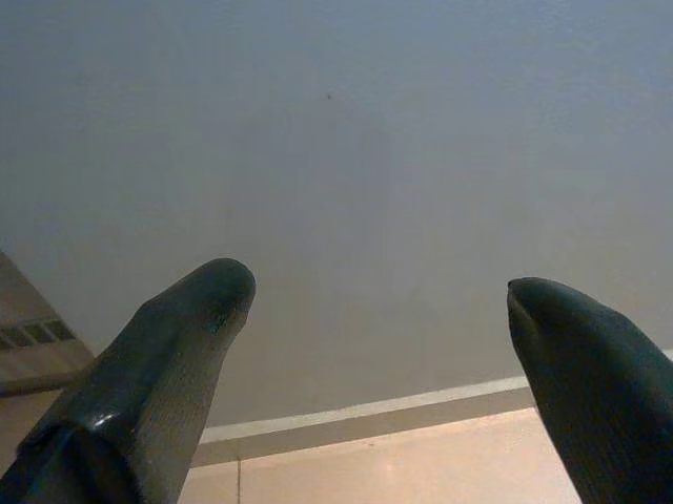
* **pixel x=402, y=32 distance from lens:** 11.9 in
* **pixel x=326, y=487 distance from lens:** 28.7 in
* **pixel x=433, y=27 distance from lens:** 11.9 in
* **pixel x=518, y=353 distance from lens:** 3.9 in
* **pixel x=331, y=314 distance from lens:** 21.0 in
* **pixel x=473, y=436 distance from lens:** 30.1 in
